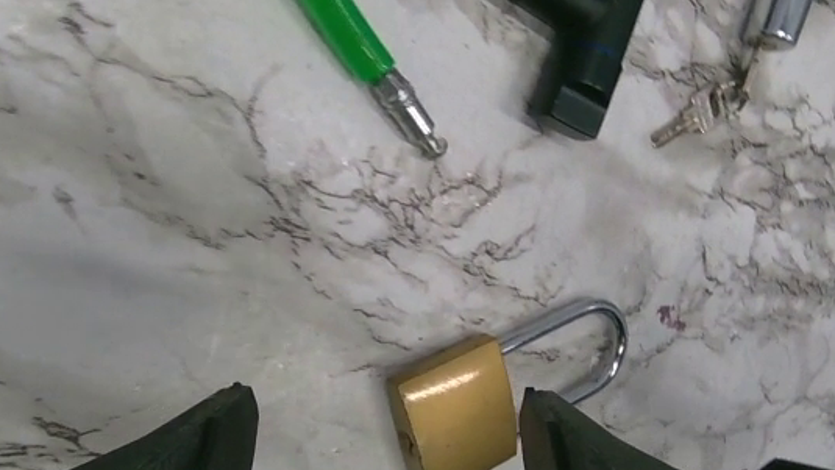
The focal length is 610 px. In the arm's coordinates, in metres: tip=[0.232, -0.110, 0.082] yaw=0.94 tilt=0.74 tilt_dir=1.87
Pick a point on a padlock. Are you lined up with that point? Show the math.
Padlock: pixel (450, 400)
Spot straight below the gripper: (295, 327)
Offset right in the image: about 0.052 m
Offset up in the image: about -0.031 m
Image right, in the arm's axes = (cos(yaw), sin(yaw)) = (cos(0.94), sin(0.94)) = (0.590, 0.808)
Image up, in the arm's axes = (-sin(yaw), cos(yaw)) = (-0.808, 0.590)
Move = offset right * image right + offset up * image up = 0.052 * (0.590, 0.808) + (-0.031) * (-0.808, 0.590) = (0.056, 0.024) m
Goal = tip + move = (0.232, -0.110) + (0.056, 0.024) = (0.288, -0.086) m
Length of the move = sqrt(0.056^2 + 0.024^2) = 0.061 m
Lined up (within 0.02 m)? 0.061 >= 0.02, so no
